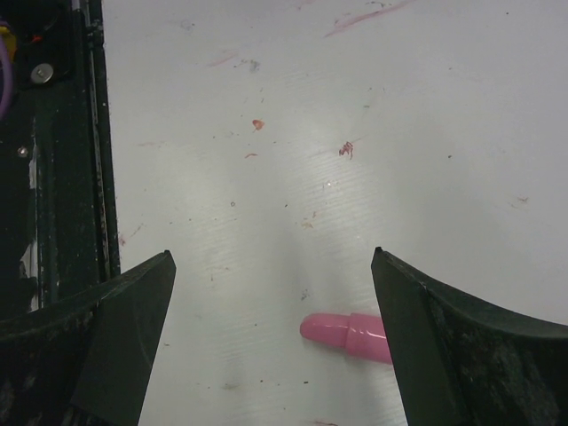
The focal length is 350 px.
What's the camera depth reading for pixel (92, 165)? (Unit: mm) 368 millimetres
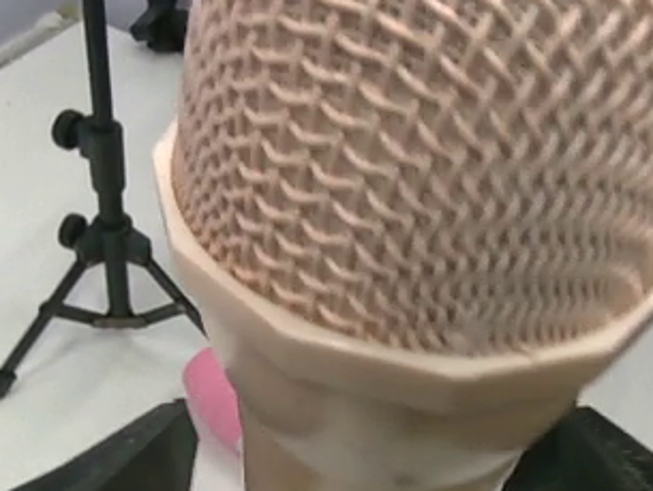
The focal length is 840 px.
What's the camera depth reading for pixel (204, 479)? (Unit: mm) 499 millimetres
